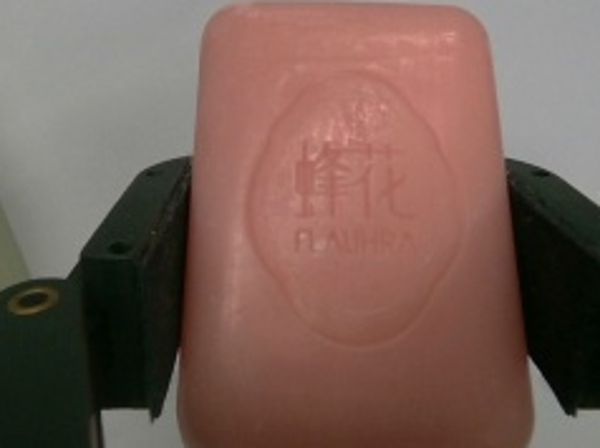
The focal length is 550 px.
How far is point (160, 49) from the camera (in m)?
0.224
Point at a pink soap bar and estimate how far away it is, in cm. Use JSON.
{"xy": [354, 353], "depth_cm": 7.5}
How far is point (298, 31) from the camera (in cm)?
8.7
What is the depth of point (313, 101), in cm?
8.4
